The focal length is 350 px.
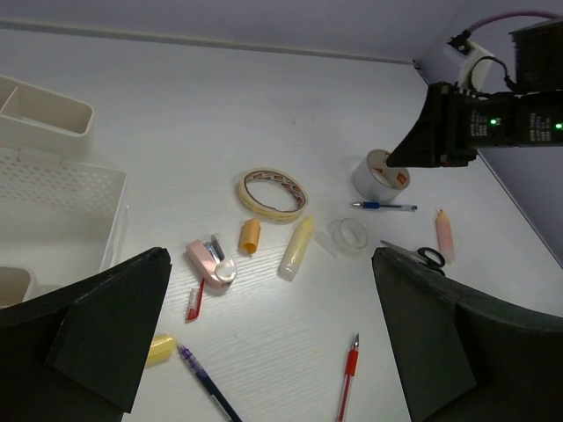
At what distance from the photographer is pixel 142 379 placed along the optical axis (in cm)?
33.2

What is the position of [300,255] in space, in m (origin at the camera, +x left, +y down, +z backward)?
(-0.022, 0.052, -0.459)

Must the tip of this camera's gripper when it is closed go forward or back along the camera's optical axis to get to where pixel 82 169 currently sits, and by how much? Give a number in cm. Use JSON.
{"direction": "forward", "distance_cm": 16.6}

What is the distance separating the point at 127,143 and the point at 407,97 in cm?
63.1

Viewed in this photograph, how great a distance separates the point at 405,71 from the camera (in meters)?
0.865

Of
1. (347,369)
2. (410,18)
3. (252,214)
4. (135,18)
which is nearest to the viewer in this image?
(347,369)

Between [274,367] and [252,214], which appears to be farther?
[252,214]

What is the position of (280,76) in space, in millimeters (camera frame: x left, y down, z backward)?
(7, -268, -660)

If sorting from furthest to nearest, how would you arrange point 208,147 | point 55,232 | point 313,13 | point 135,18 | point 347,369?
point 313,13 → point 135,18 → point 208,147 → point 347,369 → point 55,232

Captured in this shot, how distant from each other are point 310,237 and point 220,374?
8.38 inches

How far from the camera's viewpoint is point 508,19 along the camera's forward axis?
0.750 meters

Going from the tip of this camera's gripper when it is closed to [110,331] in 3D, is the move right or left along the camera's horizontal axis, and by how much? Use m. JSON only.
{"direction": "left", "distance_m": 0.045}

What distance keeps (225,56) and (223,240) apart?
37.9cm

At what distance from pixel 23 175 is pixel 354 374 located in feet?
1.350

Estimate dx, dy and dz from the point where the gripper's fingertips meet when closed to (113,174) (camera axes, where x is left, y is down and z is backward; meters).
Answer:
(0.155, -0.056, -0.174)

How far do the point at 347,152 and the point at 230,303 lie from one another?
0.353 metres

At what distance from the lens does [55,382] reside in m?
0.077

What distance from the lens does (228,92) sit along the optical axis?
583 millimetres

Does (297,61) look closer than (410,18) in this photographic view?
Yes

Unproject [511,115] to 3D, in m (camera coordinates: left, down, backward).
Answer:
(-0.238, -0.105, -0.356)

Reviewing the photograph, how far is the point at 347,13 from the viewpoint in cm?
73.2

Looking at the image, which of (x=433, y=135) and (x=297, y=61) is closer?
(x=433, y=135)

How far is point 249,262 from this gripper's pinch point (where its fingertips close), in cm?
29.3

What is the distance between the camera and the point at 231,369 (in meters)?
0.366

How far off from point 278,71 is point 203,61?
145mm

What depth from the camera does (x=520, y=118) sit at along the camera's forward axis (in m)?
0.350

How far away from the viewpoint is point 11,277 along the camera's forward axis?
0.276 m
